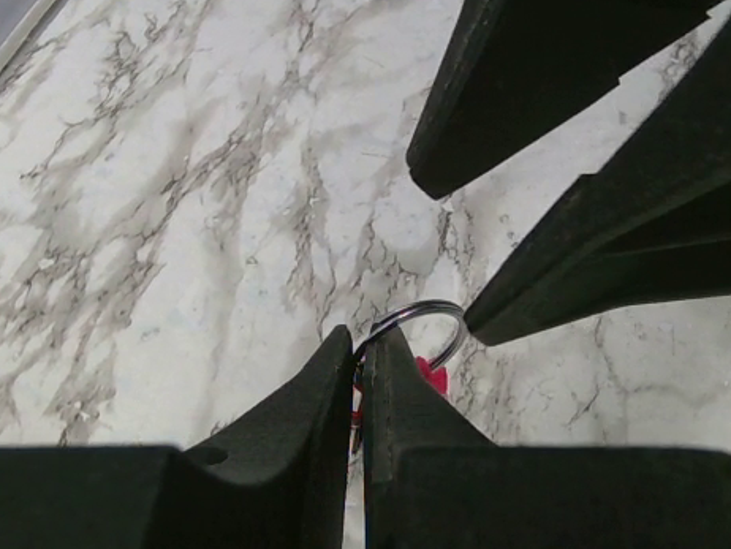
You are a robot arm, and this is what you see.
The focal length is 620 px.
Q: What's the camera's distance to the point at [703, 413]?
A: It's roughly 12.8 in from the lens.
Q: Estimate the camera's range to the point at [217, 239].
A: The camera is 16.7 in from the point at [217, 239].
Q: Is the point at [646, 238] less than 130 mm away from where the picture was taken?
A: yes
